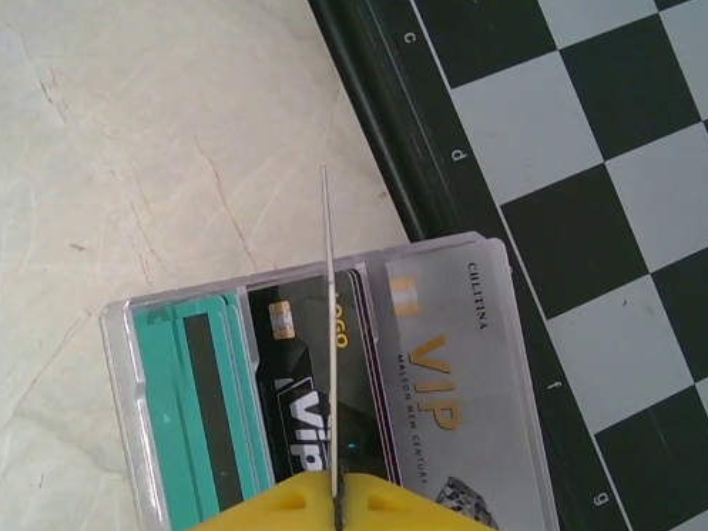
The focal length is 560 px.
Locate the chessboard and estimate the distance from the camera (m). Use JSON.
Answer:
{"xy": [623, 138], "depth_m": 0.189}

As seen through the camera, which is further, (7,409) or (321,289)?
(7,409)

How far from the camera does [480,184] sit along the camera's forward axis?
0.588 feet

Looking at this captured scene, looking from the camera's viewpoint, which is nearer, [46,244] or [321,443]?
[321,443]

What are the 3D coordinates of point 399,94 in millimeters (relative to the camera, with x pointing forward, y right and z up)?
(179, 14, 53)

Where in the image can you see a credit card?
(328, 309)

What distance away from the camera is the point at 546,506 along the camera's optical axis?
14.4 cm

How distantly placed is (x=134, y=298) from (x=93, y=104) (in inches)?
2.81

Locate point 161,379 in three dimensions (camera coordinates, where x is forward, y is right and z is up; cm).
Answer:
(16.0, -5.6, -3.3)

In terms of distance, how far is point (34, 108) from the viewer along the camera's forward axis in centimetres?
19.6

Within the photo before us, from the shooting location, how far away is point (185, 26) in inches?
8.19

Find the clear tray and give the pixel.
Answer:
[117, 326]

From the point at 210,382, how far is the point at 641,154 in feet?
0.51

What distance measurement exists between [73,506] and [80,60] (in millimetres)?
158

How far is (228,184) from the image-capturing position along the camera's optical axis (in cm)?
20.5

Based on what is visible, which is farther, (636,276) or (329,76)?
(329,76)

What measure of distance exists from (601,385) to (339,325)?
90 mm

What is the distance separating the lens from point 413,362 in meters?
0.16

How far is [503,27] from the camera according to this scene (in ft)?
0.61

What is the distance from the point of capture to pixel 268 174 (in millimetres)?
208
